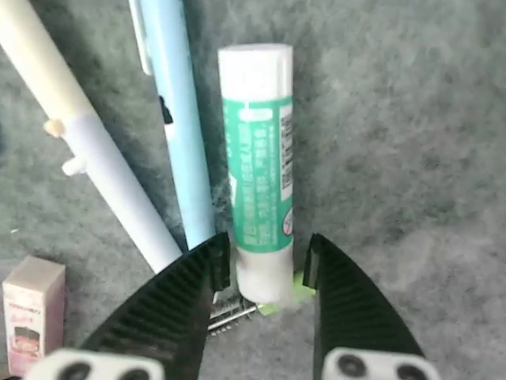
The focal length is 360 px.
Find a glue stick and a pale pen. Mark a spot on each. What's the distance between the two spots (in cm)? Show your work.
Glue stick: pixel (256, 158), depth: about 10.2 cm
Pale pen: pixel (88, 158), depth: about 11.5 cm
Gap across the image: about 5.4 cm
Depth gap = 11.5 - 10.2 = 1.3 cm
Distance = sqrt(gap across the image^2 + depth gap^2) = sqrt(5.4^2 + 1.3^2) = 5.6 cm
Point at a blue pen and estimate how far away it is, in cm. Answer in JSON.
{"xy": [178, 134], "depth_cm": 10.7}
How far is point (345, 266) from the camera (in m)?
0.110
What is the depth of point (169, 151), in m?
0.113
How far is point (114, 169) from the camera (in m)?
0.118
